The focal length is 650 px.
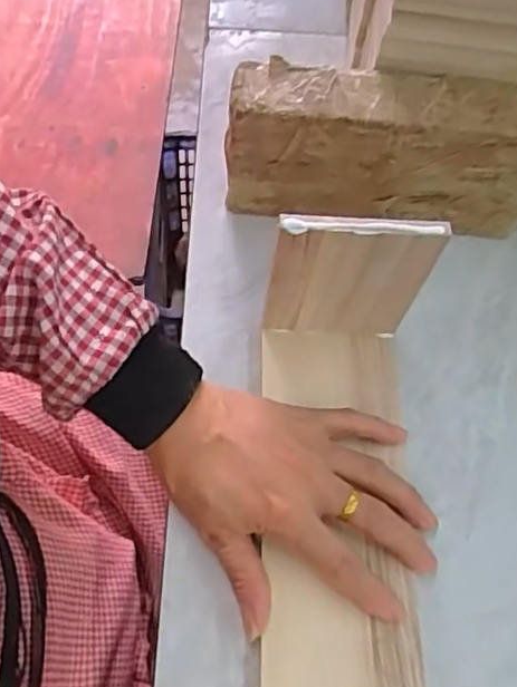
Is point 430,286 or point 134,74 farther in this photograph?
point 134,74

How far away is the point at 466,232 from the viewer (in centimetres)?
47.6

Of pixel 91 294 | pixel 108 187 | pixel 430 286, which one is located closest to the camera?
pixel 91 294

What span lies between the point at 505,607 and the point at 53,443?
11.90 inches

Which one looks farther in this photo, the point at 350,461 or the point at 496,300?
the point at 496,300

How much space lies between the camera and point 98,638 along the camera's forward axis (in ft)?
1.254

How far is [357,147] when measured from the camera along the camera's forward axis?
16.03 inches

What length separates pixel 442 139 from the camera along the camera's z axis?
0.397 m

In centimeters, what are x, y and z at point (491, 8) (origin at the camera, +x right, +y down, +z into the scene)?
(12.3, -17.7, 36.0)

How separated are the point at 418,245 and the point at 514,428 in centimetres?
15.0

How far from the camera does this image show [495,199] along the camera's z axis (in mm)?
442

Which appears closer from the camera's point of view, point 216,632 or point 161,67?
point 216,632

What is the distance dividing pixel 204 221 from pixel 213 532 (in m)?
0.235

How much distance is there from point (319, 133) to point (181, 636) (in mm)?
304

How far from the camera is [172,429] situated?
0.346 meters

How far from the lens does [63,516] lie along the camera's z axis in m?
0.397

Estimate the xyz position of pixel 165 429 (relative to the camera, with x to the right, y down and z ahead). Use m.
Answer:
(-0.050, 0.047, 0.346)

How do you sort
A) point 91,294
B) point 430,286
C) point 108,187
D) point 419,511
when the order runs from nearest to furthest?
1. point 91,294
2. point 419,511
3. point 430,286
4. point 108,187

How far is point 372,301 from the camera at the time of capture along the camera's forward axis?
401mm

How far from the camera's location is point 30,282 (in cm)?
31.0

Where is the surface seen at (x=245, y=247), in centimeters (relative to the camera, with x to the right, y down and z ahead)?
(-1.0, -6.9, 46.8)

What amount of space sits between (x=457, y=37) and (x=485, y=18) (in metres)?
0.018

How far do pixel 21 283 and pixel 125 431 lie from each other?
0.097 meters
